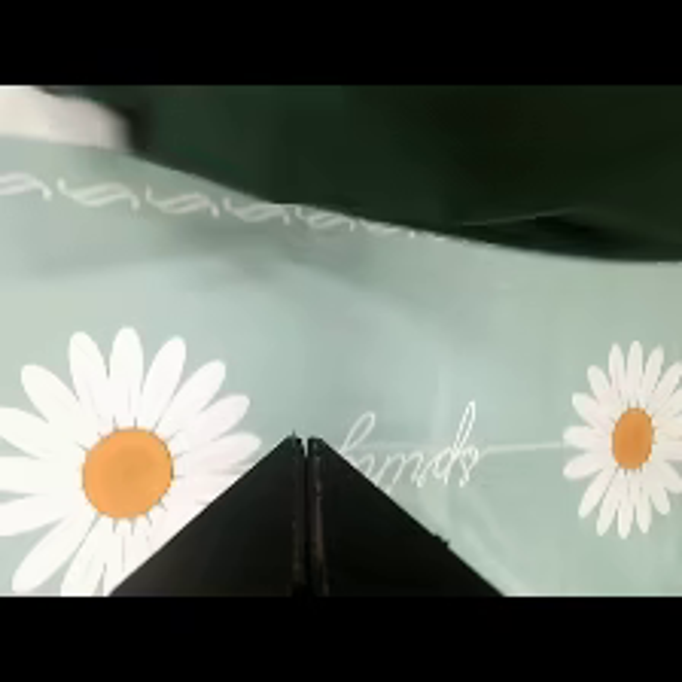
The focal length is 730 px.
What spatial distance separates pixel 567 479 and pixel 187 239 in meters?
0.267

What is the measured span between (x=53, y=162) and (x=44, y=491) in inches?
5.18

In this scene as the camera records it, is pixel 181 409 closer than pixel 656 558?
Yes

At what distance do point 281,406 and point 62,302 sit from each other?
0.109 meters

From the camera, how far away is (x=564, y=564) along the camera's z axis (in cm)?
43.6

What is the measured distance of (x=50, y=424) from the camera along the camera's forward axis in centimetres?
29.4

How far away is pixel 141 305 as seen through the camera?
31.0 centimetres

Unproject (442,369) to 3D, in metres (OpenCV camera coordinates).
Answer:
(0.066, 0.009, 0.386)

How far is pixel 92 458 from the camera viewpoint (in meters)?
0.303

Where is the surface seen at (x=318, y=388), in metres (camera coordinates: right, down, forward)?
(0.000, 0.017, 0.352)

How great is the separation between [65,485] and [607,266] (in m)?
0.328

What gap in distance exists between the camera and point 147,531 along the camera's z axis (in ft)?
1.035

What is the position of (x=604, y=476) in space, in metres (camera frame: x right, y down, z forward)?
(0.176, 0.076, 0.448)

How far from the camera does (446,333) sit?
0.385m

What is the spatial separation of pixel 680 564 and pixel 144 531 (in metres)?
0.366

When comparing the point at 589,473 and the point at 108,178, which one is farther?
the point at 589,473

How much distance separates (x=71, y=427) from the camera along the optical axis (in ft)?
0.978

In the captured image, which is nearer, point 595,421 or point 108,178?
point 108,178

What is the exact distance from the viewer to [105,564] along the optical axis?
12.10 inches

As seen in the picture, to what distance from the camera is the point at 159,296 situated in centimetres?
31.3

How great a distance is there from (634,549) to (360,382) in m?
0.235
